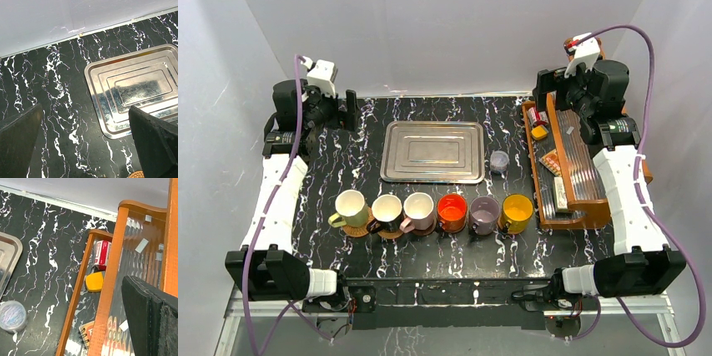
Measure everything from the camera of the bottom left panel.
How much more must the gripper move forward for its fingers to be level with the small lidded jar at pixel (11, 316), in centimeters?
About 10.0 cm
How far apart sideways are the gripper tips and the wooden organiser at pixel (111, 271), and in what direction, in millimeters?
Right: 83 mm
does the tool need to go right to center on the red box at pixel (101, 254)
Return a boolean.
True
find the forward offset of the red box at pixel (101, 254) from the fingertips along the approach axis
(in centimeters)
About 25.4 cm
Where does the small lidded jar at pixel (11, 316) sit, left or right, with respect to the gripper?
Left
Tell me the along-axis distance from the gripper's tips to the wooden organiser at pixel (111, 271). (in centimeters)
About 13.5 cm
